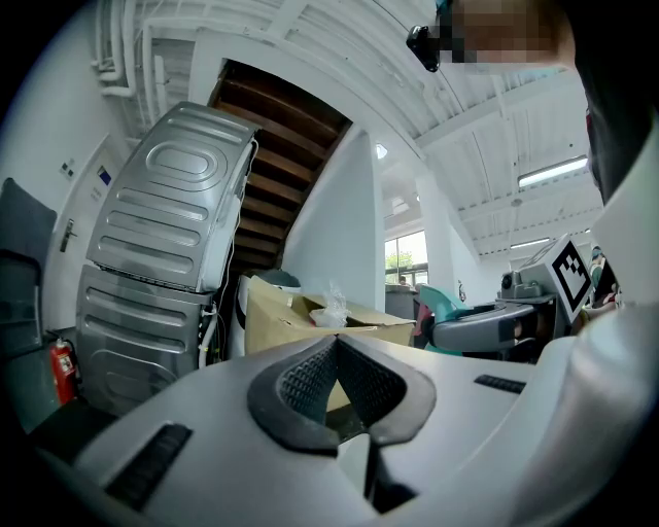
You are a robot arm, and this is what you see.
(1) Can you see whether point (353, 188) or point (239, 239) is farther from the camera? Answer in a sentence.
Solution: Ranking point (353, 188) and point (239, 239) by depth, the farther comes out as point (239, 239).
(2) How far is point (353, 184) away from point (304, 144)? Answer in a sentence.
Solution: Measured in 3D, the distance from point (353, 184) to point (304, 144) is 0.66 m.
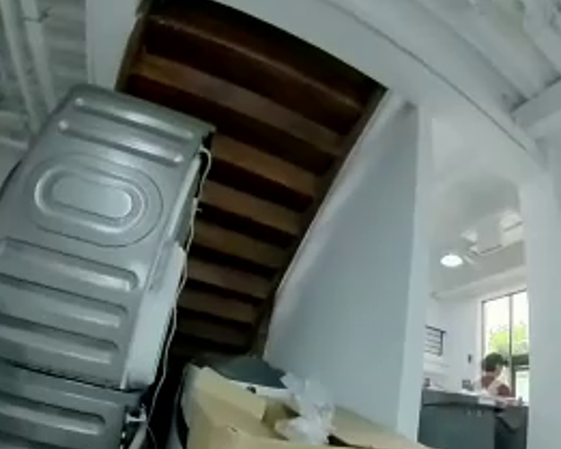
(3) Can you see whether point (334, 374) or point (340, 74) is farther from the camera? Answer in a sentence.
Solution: Ranking point (334, 374) and point (340, 74) by depth, the farther comes out as point (340, 74).
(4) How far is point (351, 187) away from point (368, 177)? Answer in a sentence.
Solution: Measured in 3D, the distance from point (351, 187) to point (368, 177) is 0.21 m.
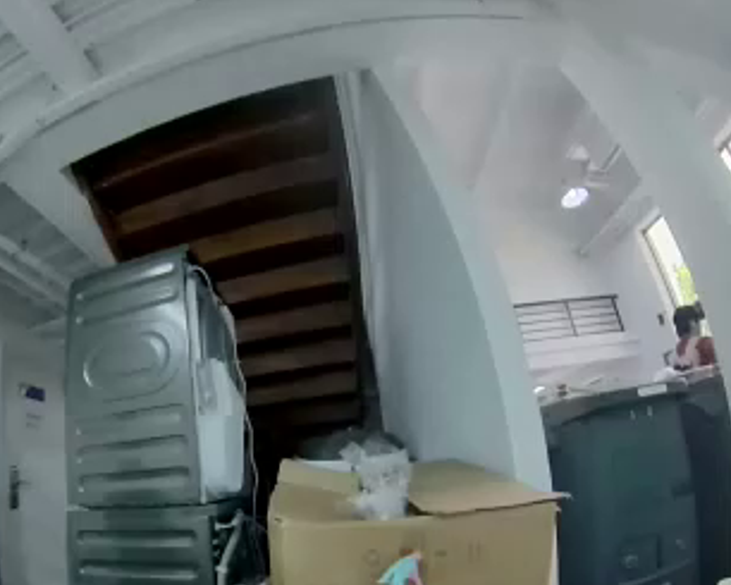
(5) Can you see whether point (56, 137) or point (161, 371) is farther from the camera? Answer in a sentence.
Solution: Ranking point (56, 137) and point (161, 371) by depth, the farther comes out as point (56, 137).
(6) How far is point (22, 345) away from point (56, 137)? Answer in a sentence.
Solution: Measured in 3D, the distance from point (22, 345) to point (56, 137) is 1.77 m.
